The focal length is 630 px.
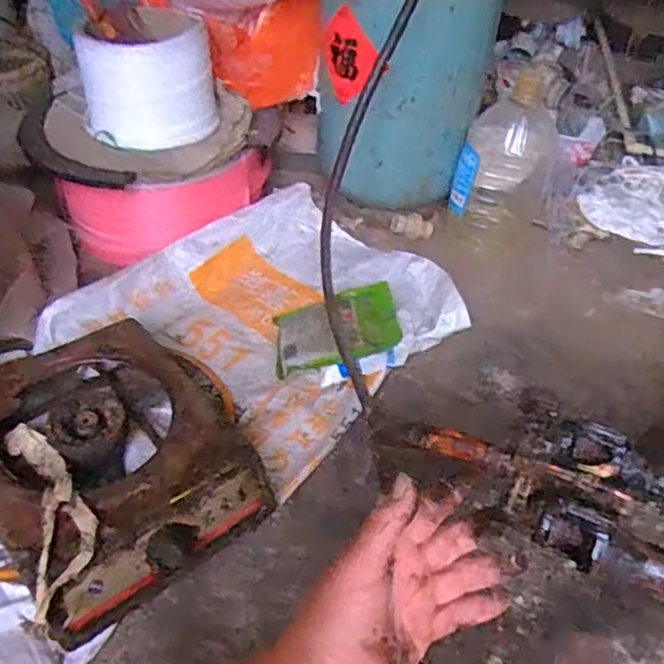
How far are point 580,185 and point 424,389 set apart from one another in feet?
2.400

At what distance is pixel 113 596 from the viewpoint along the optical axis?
719 mm

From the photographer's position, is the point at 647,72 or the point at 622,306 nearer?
the point at 622,306

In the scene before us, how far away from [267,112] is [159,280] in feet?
1.297

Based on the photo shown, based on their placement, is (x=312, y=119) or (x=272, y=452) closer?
(x=272, y=452)

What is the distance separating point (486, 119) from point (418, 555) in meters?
1.012

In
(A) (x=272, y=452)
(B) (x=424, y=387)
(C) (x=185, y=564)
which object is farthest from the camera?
(B) (x=424, y=387)

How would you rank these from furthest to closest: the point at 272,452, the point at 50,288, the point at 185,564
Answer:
1. the point at 50,288
2. the point at 272,452
3. the point at 185,564

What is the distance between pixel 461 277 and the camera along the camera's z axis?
4.111 feet

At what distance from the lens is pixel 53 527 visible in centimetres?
70.1

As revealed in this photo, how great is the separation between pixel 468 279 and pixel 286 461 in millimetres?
554

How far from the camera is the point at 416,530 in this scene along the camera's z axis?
1.214 feet

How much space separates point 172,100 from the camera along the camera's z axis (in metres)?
1.114

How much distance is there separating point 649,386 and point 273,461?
0.635 meters

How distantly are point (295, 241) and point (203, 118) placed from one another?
11.28 inches

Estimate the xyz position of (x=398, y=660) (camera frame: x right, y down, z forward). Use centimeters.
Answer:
(3.6, 17.6, 33.9)

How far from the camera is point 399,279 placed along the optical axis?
1.183 metres

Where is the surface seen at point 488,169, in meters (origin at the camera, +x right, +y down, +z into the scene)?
(0.312, -0.323, 1.258)

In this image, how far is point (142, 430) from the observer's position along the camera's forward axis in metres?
0.901

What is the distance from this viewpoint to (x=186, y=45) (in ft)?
3.543

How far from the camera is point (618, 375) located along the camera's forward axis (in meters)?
1.070

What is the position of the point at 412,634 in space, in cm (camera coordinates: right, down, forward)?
(4.5, 17.1, 35.7)

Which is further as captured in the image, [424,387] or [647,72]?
[647,72]
